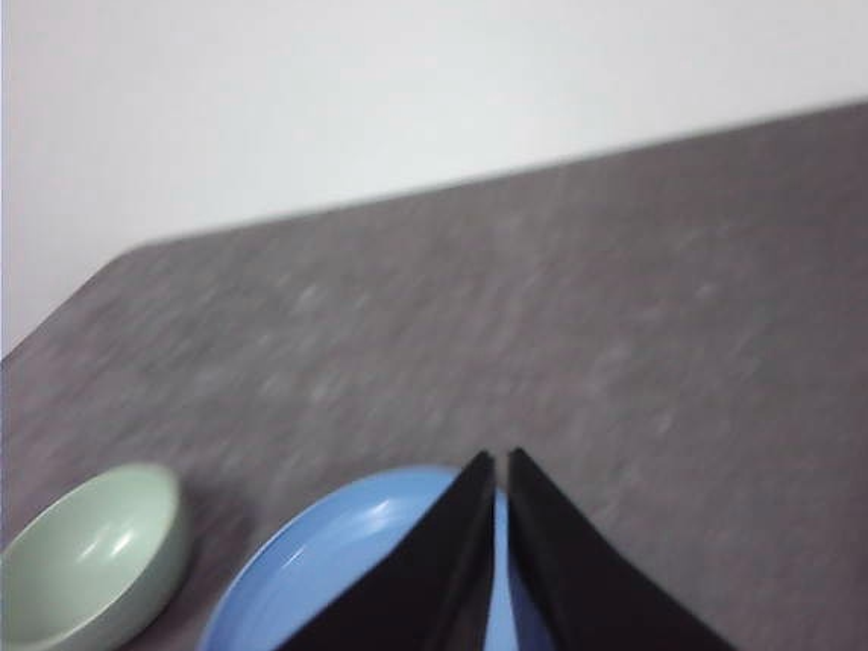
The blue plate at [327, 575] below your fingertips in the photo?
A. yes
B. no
A. yes
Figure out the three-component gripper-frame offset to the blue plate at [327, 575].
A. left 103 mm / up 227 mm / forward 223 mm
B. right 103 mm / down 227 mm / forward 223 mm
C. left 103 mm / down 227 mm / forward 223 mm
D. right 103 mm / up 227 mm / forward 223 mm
C. left 103 mm / down 227 mm / forward 223 mm
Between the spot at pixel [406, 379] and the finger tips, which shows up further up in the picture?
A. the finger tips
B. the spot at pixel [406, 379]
B. the spot at pixel [406, 379]
